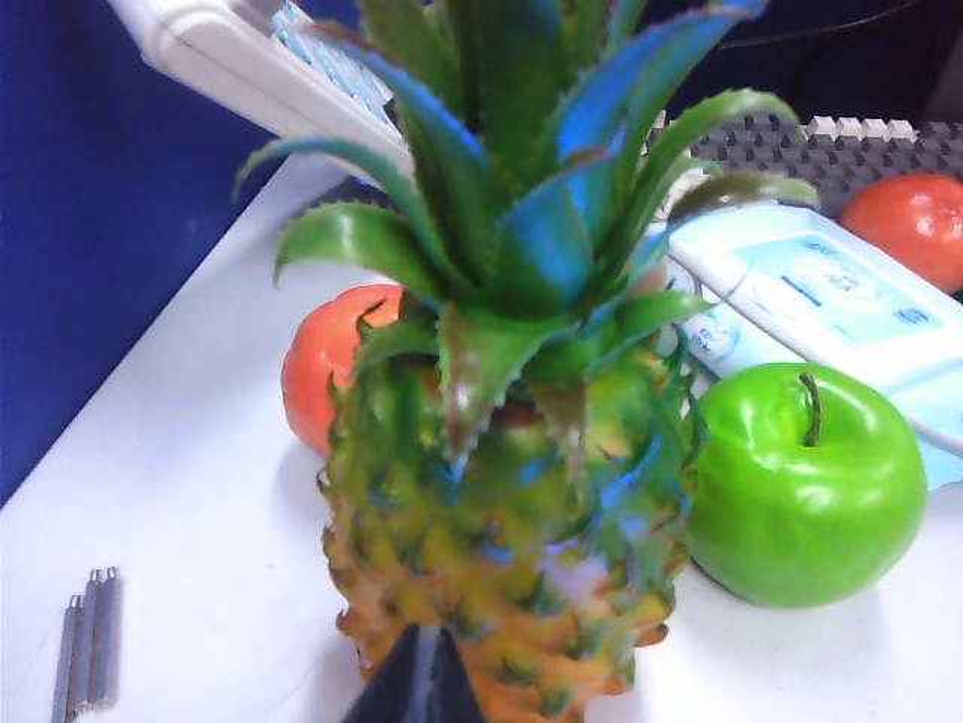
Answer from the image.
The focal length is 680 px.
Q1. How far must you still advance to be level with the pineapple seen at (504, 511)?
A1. 1.8 in

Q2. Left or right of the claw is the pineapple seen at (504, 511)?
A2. right

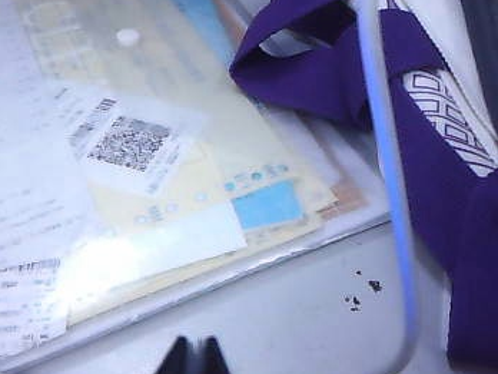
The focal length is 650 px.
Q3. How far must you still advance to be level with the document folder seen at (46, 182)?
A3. 5.9 in

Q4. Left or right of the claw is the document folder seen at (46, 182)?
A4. left

